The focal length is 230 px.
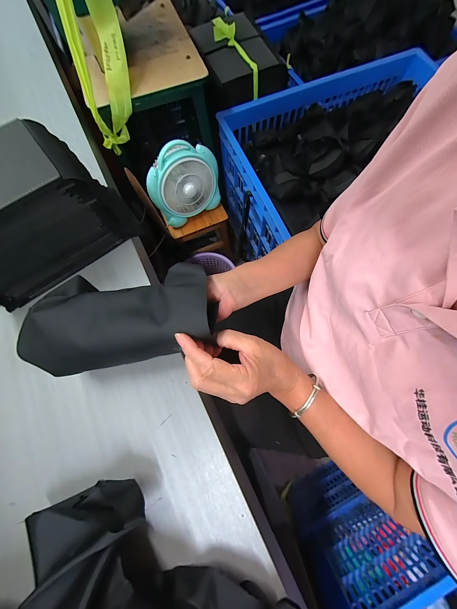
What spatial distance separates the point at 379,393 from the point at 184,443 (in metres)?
0.30

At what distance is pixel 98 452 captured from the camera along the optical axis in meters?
0.37

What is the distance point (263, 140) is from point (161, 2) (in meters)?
0.49

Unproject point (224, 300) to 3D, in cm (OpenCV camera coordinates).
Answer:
(-0.5, -0.5, 30.4)

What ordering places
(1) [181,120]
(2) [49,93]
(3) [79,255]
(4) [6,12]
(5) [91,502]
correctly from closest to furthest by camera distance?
(5) [91,502] → (3) [79,255] → (2) [49,93] → (4) [6,12] → (1) [181,120]

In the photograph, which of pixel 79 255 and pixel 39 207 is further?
pixel 79 255

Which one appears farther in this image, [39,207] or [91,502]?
[39,207]

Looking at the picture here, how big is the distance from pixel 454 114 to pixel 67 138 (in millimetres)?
774

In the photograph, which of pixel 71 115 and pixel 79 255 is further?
pixel 71 115

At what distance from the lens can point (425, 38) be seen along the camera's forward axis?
0.90m

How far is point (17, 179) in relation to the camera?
32.5 cm

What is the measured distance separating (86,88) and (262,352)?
757 mm

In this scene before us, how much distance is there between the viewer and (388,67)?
0.83 meters

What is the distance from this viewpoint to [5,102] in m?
0.73

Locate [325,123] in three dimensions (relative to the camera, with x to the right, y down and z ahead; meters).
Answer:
(0.350, -0.653, 0.814)

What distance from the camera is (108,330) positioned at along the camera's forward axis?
0.27 m

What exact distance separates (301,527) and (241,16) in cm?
170.4

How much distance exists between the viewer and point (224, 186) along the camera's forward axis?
42.52 inches

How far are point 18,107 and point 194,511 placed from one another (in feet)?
3.70

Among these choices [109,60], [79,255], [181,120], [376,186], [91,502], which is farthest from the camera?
[181,120]

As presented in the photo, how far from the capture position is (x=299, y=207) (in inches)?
27.87

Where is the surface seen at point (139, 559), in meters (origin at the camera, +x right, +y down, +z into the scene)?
(-0.121, 0.347, 0.310)

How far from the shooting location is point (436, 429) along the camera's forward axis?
0.18 metres
